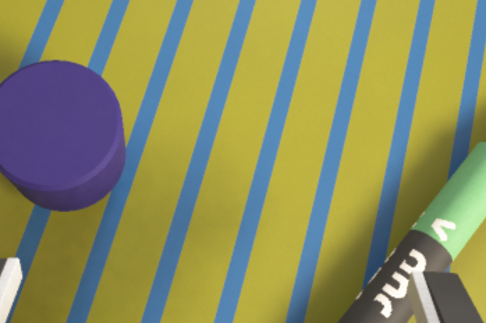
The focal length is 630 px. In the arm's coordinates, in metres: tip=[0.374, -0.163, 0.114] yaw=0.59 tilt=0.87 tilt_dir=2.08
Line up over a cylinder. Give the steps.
Cylinder: pixel (56, 134)
Going straight down, the gripper lands at: (199, 283)
Offset right in the image: about -0.034 m
Offset up in the image: about 0.028 m
Image right, in the arm's axes = (cos(yaw), sin(yaw)) = (cos(0.59), sin(0.59)) = (0.831, 0.556)
Image up, in the arm's axes = (-sin(yaw), cos(yaw)) = (-0.556, 0.831)
Move = offset right * image right + offset up * image up = -0.034 * (0.831, 0.556) + 0.028 * (-0.556, 0.831) = (-0.044, 0.004) m
Goal = tip + move = (0.374, -0.163) + (-0.044, 0.004) = (0.330, -0.159) m
Distance to move = sqrt((-0.044)^2 + 0.004^2) = 0.044 m
Lined up before the move (within 0.02 m)? 0.044 >= 0.02, so no
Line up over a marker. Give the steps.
Marker: pixel (389, 297)
Going straight down, the gripper lands at: (199, 283)
Offset right in the image: about 0.043 m
Offset up in the image: about -0.002 m
Image right, in the arm's axes = (cos(yaw), sin(yaw)) = (cos(0.59), sin(0.59)) = (0.831, 0.556)
Image up, in the arm's axes = (-sin(yaw), cos(yaw)) = (-0.556, 0.831)
Move = offset right * image right + offset up * image up = 0.043 * (0.831, 0.556) + (-0.002) * (-0.556, 0.831) = (0.037, 0.022) m
Goal = tip + move = (0.374, -0.163) + (0.037, 0.022) = (0.411, -0.141) m
Distance to move = sqrt(0.037^2 + 0.022^2) = 0.043 m
Lined up before the move (within 0.02 m)? 0.043 >= 0.02, so no
